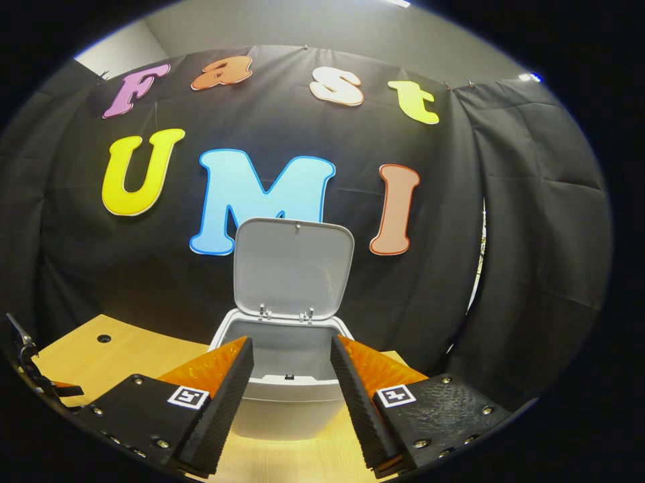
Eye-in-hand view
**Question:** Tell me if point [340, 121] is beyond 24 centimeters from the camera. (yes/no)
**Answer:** Yes

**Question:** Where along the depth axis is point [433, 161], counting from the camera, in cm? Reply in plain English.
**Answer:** It's roughly 58.9 centimeters from the lens.

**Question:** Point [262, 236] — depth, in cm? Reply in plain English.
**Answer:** The depth is 30.5 centimeters.

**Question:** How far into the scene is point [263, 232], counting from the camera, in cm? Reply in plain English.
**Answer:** I'd say 30.3 centimeters.

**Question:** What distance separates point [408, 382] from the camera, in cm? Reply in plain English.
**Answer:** I'd estimate 7.7 centimeters.

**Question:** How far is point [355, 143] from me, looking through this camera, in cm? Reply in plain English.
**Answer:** It's about 52.9 centimeters away.

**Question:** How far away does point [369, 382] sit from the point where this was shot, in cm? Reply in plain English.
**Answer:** Roughly 8.2 centimeters.

